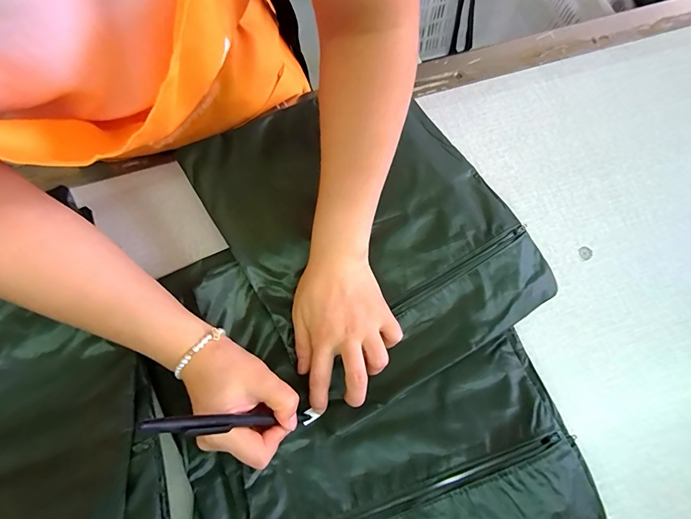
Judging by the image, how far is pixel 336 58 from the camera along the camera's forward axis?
0.942 feet

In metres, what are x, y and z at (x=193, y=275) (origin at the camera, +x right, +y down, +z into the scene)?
(-0.147, 0.015, 0.356)

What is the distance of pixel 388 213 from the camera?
0.38 meters

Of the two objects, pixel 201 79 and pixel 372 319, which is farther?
pixel 372 319

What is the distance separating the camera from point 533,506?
0.29m

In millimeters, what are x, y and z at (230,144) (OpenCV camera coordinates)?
(-121, -121, 389)

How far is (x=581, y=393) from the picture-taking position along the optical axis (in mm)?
346

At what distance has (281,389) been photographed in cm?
29.8

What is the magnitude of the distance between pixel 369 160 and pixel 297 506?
0.29 m

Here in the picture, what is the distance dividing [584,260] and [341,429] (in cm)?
29.7

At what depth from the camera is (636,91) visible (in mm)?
441

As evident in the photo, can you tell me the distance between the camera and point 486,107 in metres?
0.44

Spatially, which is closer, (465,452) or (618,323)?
(465,452)

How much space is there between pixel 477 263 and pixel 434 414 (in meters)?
0.15

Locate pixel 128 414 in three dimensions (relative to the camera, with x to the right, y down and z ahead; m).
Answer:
(-0.173, 0.124, 0.295)

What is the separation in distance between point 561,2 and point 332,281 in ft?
4.17

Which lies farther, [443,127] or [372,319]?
[443,127]

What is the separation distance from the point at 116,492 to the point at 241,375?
112mm

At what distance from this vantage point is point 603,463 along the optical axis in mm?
326

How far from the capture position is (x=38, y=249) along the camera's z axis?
271 mm

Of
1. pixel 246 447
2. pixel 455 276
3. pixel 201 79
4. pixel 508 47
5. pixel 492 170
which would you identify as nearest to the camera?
pixel 201 79

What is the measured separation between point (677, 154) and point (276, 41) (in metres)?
0.47

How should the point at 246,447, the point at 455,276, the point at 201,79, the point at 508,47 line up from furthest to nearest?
the point at 508,47, the point at 455,276, the point at 246,447, the point at 201,79
